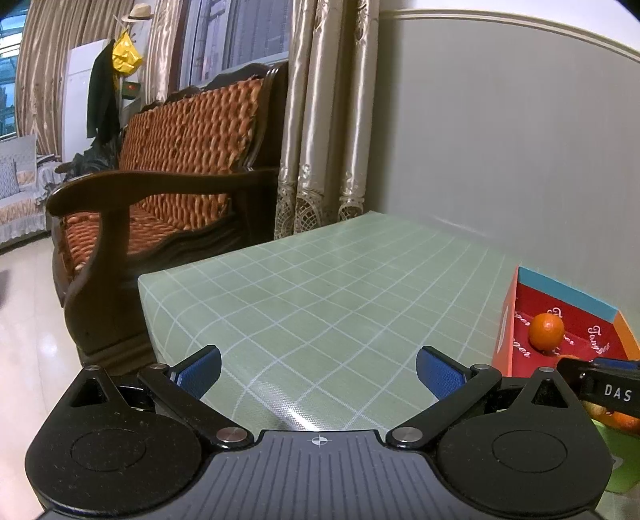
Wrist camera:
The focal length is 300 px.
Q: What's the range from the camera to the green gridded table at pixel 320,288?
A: 33.1 cm
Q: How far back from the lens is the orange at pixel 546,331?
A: 23.6 cm
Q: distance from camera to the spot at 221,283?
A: 31.8 cm
